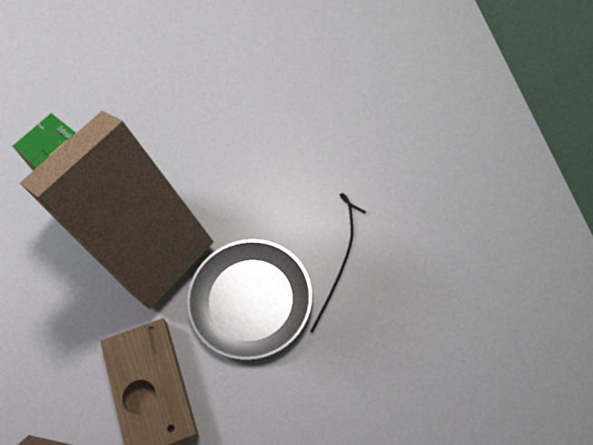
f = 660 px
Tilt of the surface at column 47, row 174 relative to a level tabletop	24°
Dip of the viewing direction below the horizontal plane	66°
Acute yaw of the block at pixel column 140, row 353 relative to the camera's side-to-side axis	70°
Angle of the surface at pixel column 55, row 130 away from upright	90°
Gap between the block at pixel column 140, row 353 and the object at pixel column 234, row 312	0.032 meters
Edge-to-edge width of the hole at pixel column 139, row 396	0.043 meters
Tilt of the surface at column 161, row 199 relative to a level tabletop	66°
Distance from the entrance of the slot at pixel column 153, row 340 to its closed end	0.004 meters
